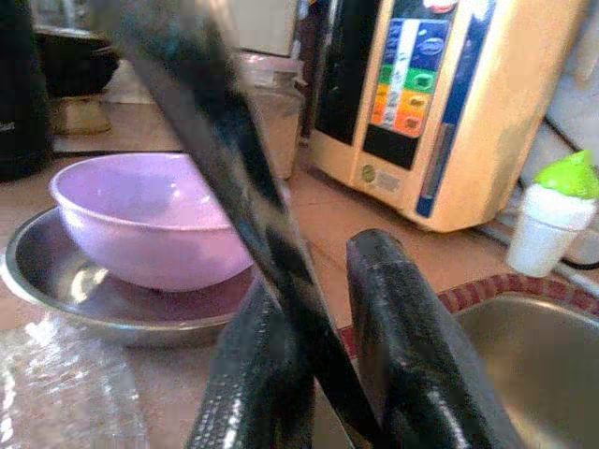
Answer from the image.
depth from camera for the spot at <106, 350>
(Unit: cm) Answer in JSON.
Answer: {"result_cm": 19.6}
How far off is the spot at <106, 350> from the spot at <147, 29> (cm)? Answer in JSON.
Answer: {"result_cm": 19.5}
quick check: the spot at <534, 425> or the spot at <347, 397> closer to cam? Answer in JSON.
Answer: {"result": "spot at <347, 397>"}
How far away from the viewer does the spot at <480, 179> sit (cm)? Answer in JSON.
Answer: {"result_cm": 34.7}
How far is the spot at <538, 232> away from the spot at <347, 397> (cm)? Answer in JSON.
Answer: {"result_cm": 32.9}
What's the distance from my viewpoint to the spot at <538, 232> (cm)? Answer in JSON.
Answer: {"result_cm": 32.8}
Roughly how far is the spot at <152, 392> from the spot at <480, 179> in the actual scene (cm)? Answer in JSON.
Answer: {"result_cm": 31.6}
What depth does the camera see the spot at <147, 29> at (cm)? Answer in JSON.
Answer: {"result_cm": 4.4}
